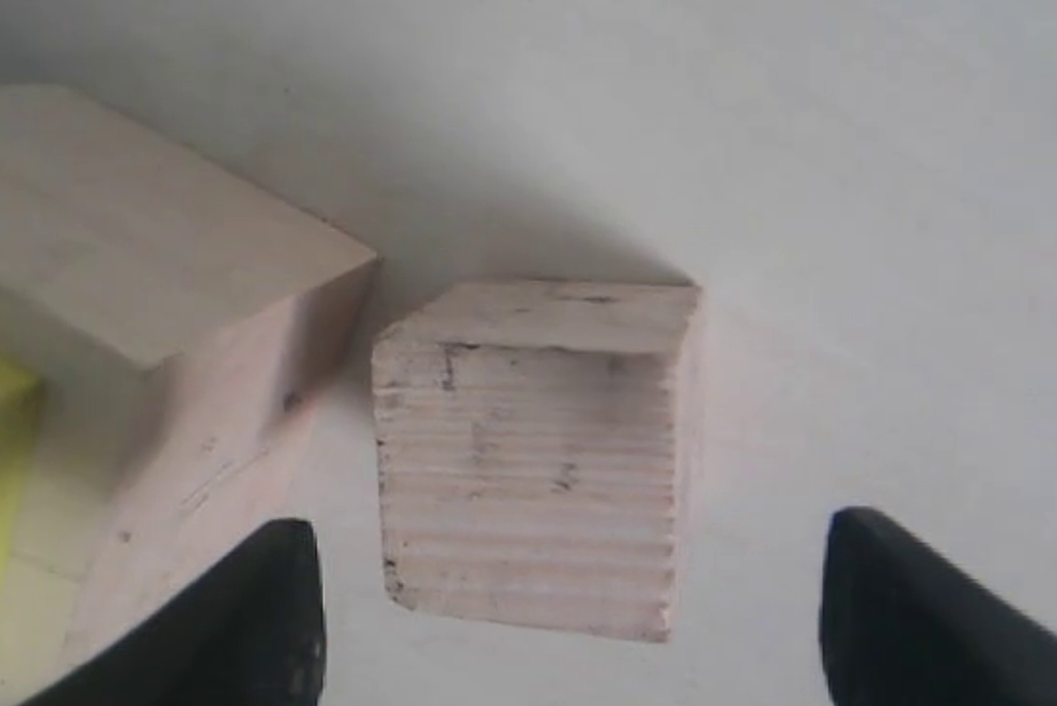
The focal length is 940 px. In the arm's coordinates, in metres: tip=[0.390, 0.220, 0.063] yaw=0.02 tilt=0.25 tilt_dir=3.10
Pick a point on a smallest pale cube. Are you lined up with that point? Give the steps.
Smallest pale cube: pixel (535, 401)
Where the gripper would land: (616, 468)
Gap right in the picture ~ -0.014 m
Gap up in the picture ~ 0.010 m
Picture right, in the arm's axes = (cos(yaw), sin(yaw)) = (cos(0.02), sin(0.02)) = (1.000, 0.020)
Picture up, in the arm's axes = (-sin(yaw), cos(yaw)) = (-0.020, 1.000)
Move = gap right * picture right + gap up * picture up = -0.014 * (1.000, 0.020) + 0.010 * (-0.020, 1.000) = (-0.014, 0.010) m
Target = tip + move = (0.390, 0.220) + (-0.014, 0.010) = (0.376, 0.230) m
Distance to move = sqrt((-0.014)**2 + 0.010**2) = 0.017 m
Lined up (within 0.02 m)? 0.017 < 0.02, so yes
